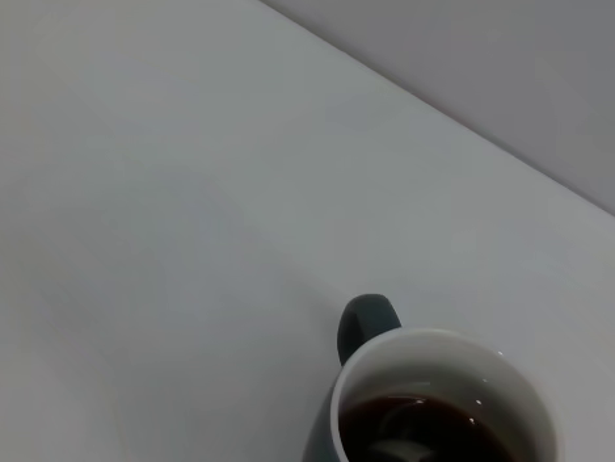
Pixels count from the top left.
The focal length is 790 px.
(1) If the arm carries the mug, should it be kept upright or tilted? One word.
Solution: Upright
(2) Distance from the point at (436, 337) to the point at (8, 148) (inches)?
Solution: 11.6
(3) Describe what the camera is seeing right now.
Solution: A mug with a dark outside and a white inside sits on a plain white surface, holding some dark liquid. The mug is partly cut off at the bottom of the view. The rest of the surface is empty, with a grey area beyond its edge.
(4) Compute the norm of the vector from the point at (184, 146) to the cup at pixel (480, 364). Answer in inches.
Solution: 9.9
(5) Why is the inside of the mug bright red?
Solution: It isn't red, the inside of the mug is white.
